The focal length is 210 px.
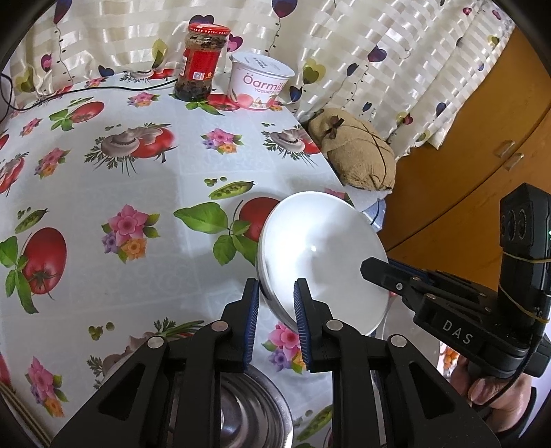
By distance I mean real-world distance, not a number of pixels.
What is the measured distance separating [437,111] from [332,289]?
2.474 feet

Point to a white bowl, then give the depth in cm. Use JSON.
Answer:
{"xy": [324, 255], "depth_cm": 17.7}

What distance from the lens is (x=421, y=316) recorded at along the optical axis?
93 millimetres

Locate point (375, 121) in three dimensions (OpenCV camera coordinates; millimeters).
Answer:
(390, -421, 667)

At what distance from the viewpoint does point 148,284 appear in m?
0.15

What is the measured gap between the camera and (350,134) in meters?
0.48

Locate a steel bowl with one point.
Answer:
(248, 417)

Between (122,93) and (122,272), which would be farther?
(122,93)

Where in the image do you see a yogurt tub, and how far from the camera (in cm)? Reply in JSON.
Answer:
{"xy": [258, 86], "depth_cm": 28.5}

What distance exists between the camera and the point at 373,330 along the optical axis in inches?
4.96

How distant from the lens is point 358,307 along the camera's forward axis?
147 mm

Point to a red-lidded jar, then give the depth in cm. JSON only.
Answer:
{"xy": [201, 62], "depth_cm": 22.6}

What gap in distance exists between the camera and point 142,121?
0.23 metres

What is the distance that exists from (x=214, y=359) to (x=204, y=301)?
10.4 cm

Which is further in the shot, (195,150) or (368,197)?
(368,197)

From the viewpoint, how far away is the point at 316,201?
0.16 meters

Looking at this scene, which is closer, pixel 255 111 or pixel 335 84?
pixel 255 111

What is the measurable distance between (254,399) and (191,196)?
0.19 meters

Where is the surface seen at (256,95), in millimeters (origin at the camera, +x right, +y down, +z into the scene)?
(-29, -227, 302)

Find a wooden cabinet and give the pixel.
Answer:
(482,138)

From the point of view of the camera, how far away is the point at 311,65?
412 millimetres

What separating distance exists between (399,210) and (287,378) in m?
0.90
